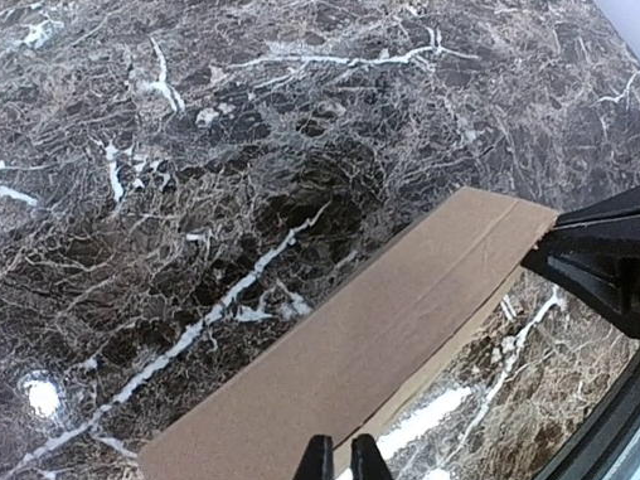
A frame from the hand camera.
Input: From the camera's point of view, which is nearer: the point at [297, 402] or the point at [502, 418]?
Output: The point at [297, 402].
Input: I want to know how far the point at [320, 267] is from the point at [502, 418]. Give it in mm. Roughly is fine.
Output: Approximately 162 millimeters.
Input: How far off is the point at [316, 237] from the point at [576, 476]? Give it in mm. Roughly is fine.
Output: Approximately 272 millimeters.
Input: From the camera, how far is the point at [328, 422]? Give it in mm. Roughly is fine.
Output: Approximately 120 millimeters.
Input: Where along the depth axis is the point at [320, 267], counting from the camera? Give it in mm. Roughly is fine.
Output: Approximately 260 millimeters.
